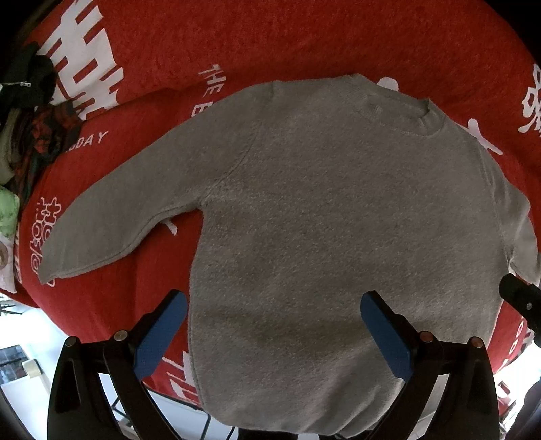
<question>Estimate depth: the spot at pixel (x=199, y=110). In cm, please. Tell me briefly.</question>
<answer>I'd say 25.7 cm.</answer>
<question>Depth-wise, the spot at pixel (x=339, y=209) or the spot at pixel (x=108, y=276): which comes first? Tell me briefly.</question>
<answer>the spot at pixel (x=339, y=209)</answer>
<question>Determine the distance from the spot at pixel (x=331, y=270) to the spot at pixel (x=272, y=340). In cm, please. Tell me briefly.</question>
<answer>Around 8.4 cm.</answer>
